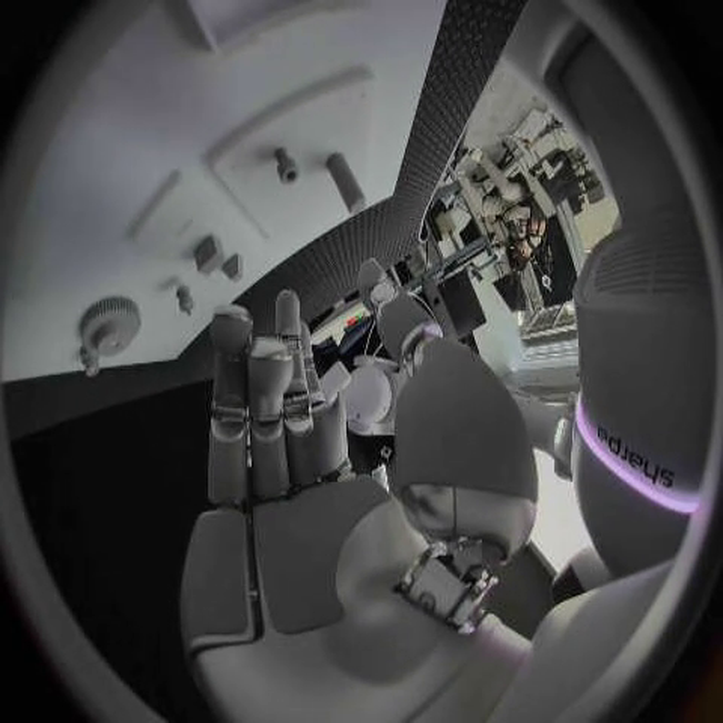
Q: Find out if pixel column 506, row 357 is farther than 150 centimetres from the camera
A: yep
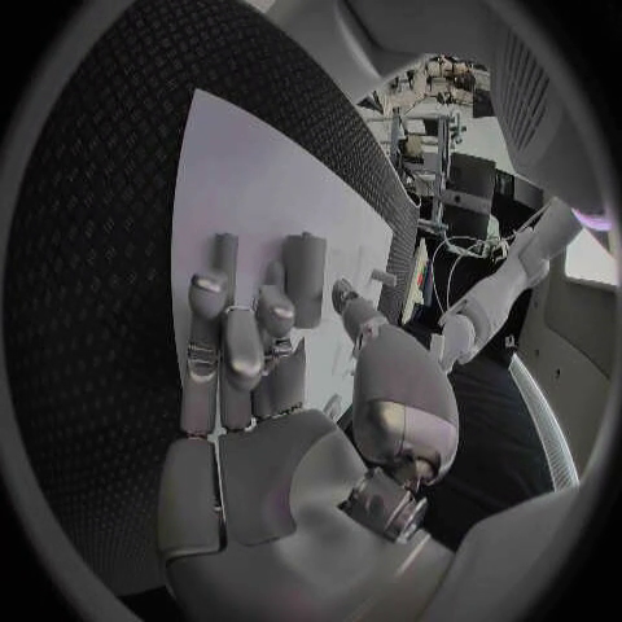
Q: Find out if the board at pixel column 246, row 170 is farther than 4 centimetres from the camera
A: yep
